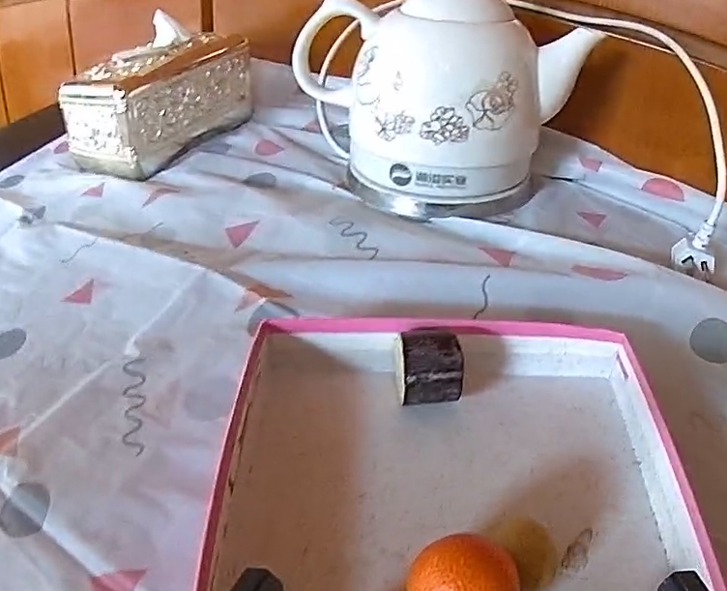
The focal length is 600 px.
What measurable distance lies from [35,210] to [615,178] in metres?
0.506

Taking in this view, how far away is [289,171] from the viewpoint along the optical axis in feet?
1.642

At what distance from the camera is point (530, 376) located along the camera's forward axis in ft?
0.969

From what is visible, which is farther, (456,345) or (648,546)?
(456,345)

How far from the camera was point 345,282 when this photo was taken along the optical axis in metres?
0.359

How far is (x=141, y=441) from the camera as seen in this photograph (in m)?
0.269

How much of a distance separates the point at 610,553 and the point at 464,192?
0.943 ft

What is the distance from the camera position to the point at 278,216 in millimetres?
427

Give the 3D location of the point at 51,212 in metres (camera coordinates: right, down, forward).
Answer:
(-0.278, -0.085, 0.476)

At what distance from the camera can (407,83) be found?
39.5 cm

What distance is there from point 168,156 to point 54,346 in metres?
0.255

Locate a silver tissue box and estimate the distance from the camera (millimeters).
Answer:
(155,105), 498 millimeters

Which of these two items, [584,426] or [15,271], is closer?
[584,426]

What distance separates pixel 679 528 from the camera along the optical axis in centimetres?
20.2

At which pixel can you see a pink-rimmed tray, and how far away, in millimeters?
(653,425), 239 millimeters

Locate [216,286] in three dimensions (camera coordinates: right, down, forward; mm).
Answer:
(-89, -7, 354)

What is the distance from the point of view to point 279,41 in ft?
2.167

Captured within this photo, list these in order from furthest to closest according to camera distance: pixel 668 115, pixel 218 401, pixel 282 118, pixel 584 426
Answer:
pixel 282 118 > pixel 668 115 > pixel 218 401 > pixel 584 426

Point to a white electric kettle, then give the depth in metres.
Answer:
(442, 130), 0.400 metres

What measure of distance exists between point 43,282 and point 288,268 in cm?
18.9
